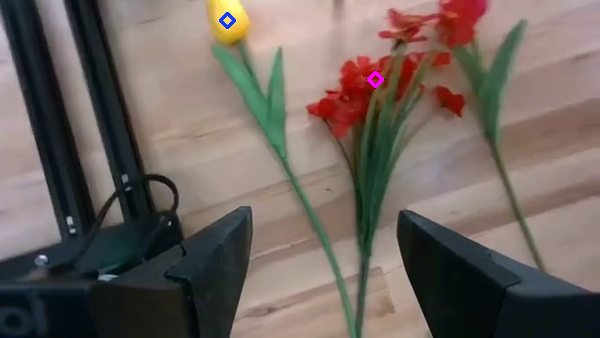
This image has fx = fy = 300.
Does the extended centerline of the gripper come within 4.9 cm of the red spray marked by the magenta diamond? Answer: No.
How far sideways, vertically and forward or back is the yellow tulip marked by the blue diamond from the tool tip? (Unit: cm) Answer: 7.3 left, 8.8 up, 18.4 forward
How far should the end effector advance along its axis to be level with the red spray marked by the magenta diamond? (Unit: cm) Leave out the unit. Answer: 17.5
